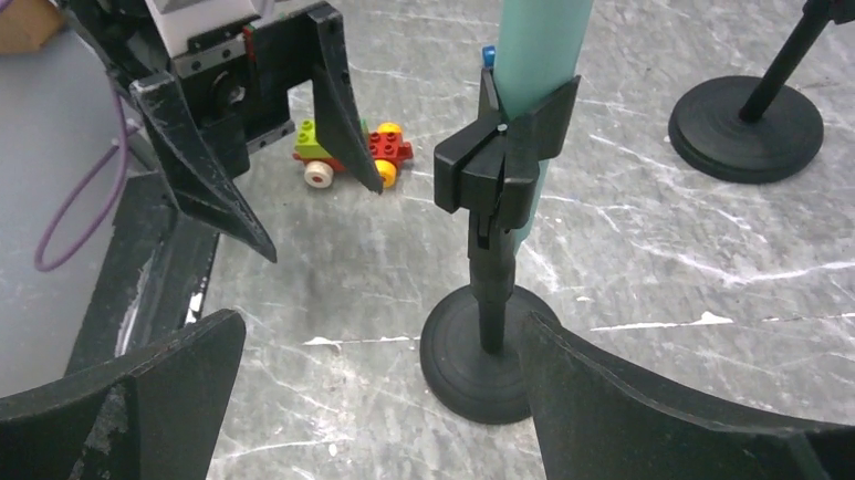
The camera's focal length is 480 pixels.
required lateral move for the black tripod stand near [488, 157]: right
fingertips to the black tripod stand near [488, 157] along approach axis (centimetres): 6.6
